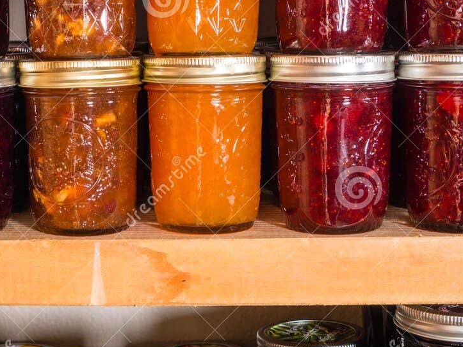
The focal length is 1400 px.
**Question:** Give me the depth of pixel [358, 223].
**Answer:** 78.4 centimeters

**Question:** What is the Euclidean distance between the jar lid at [460, 321] and the canning jar at [333, 140]?
**Answer:** 12.6 centimeters

**Question:** Work out how far pixel [329, 13] is from pixel [106, 111].
**Answer:** 13.7 centimeters

**Question:** From this vantage point, how far off is the canning jar at [333, 140]?
**Answer:** 78.4 centimeters

**Question:** please estimate depth for the jar lid at [460, 321]
**Answer:** 79.0 centimeters

